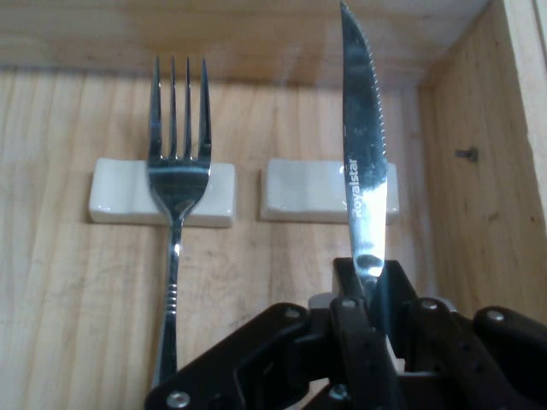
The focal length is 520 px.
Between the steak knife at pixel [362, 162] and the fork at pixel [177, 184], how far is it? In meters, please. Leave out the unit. 0.121
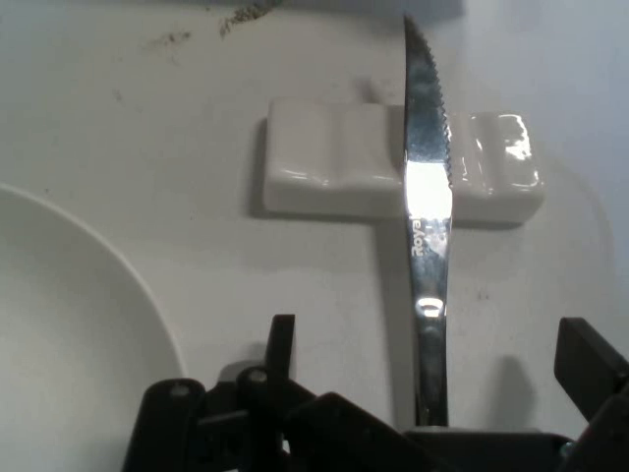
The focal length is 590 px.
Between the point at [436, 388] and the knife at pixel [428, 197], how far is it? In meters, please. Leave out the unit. 0.067
